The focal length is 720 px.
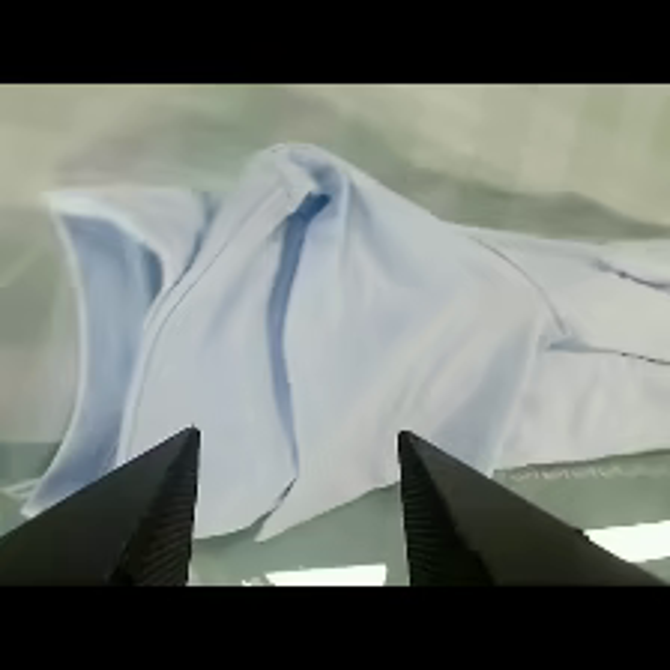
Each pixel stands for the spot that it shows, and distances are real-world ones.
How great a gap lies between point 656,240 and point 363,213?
251 mm

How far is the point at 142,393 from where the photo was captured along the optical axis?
30.0 centimetres

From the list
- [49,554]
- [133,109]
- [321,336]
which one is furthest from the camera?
[321,336]

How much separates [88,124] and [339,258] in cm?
12.9

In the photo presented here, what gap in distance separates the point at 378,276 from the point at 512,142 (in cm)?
10.8

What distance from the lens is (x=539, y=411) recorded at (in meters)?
0.456

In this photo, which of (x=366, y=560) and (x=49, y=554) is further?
(x=366, y=560)

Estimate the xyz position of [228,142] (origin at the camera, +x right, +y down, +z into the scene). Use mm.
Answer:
(-34, -83, 290)

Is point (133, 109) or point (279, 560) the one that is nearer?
point (133, 109)

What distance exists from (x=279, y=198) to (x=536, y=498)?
0.287 m

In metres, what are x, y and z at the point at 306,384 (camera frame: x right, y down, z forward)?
(-0.003, 0.018, 0.347)

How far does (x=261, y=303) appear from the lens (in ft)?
1.054

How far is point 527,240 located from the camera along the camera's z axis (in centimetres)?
41.0

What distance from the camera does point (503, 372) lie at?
0.427m

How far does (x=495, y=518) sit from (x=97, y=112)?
0.225 metres

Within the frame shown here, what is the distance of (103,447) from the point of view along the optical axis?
0.972ft

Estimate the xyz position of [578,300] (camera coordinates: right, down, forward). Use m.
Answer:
(0.166, -0.029, 0.448)

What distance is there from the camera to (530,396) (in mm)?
446

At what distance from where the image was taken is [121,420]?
0.979ft

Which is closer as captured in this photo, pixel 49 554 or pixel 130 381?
pixel 49 554

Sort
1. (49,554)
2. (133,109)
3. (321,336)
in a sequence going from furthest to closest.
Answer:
(321,336) → (133,109) → (49,554)

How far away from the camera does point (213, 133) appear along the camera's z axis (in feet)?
0.935

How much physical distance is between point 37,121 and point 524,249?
0.272 metres
